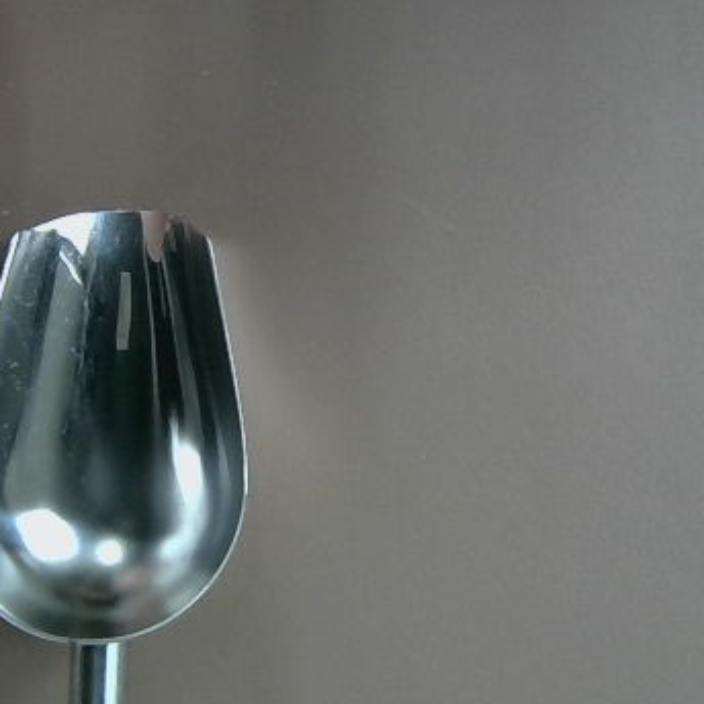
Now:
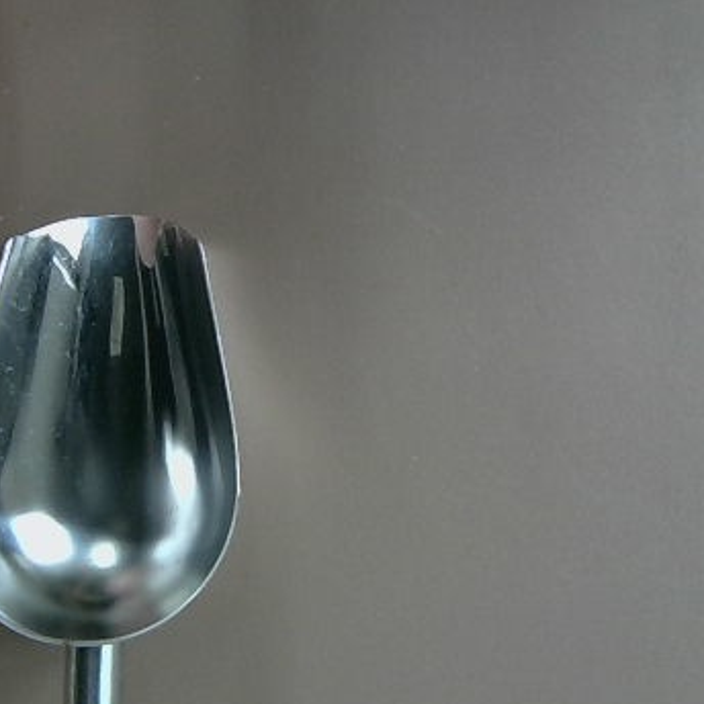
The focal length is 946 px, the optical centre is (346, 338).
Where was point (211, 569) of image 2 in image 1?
[219, 567]
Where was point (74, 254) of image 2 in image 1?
[81, 249]
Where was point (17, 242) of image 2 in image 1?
[23, 237]
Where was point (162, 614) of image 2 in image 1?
[169, 613]
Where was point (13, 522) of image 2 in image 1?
[17, 520]
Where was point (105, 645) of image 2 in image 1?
[111, 644]
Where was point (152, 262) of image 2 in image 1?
[159, 258]
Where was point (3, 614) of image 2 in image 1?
[7, 612]
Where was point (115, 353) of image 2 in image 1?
[122, 348]
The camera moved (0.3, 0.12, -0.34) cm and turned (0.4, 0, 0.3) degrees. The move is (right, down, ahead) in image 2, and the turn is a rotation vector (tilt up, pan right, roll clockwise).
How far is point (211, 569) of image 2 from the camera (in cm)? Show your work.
Match in image 1: (219, 567)
Lens distortion: small
Corrected for the turn = (219, 567) rotated by (-0.4, 0, -0.3) degrees = (220, 575)
Shift in x = 220 − 211 = 9 px, too small to triangulate
Estimated depth ≈ 31.5 cm
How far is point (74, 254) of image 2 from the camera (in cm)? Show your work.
Match in image 1: (81, 249)
Lens distortion: small
Corrected for the turn = (81, 249) rotated by (-0.4, 0, -0.3) degrees = (81, 257)
Shift in x = 81 − 74 = 7 px, too small to triangulate
Estimated depth ≈ 33.8 cm
